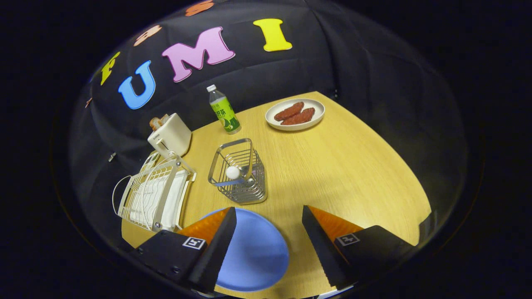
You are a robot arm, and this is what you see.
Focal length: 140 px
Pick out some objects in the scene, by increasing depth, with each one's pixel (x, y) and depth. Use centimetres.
white ball: [232, 172]; 21.0 cm
green tea bottle: [219, 103]; 38.9 cm
brown sweet potato: [306, 115]; 39.6 cm
white oval plate: [320, 109]; 40.2 cm
white toaster: [173, 138]; 42.5 cm
brown sweet potato: [297, 107]; 44.9 cm

